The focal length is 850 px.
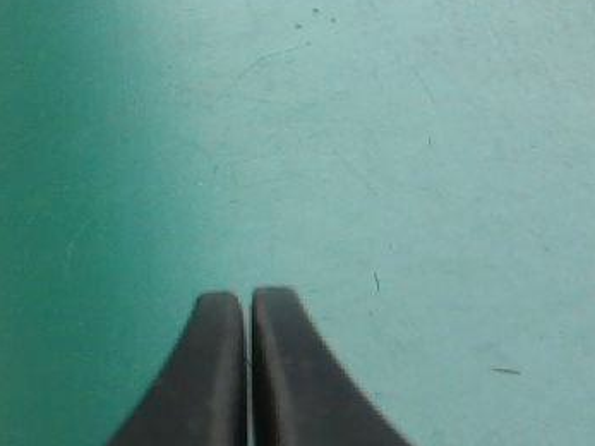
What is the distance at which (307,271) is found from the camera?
0.31m

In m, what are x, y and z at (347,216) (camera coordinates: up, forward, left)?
(0.002, 0.320, -0.018)

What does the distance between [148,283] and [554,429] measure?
5.50 inches

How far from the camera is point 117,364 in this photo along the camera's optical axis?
285 millimetres

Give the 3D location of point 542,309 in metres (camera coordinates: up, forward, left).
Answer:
(-0.029, 0.302, -0.083)

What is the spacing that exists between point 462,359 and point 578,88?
137 mm

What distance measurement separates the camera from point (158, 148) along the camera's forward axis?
0.34 meters

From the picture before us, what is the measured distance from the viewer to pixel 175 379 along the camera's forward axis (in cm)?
9.3

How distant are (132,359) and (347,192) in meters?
0.10

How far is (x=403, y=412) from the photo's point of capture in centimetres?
28.0

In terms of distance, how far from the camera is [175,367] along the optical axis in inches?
3.76

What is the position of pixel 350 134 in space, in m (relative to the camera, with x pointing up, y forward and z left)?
(0.036, 0.342, -0.021)

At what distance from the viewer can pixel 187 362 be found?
96mm

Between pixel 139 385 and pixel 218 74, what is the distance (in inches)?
5.53

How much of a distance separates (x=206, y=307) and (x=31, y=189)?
23.4 centimetres

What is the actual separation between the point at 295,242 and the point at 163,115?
0.267 feet

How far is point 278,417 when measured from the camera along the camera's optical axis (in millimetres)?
87

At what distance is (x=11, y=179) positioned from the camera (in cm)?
32.5
